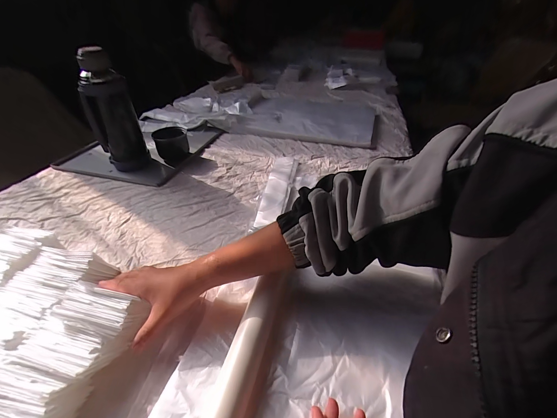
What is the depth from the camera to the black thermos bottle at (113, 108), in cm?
65.6
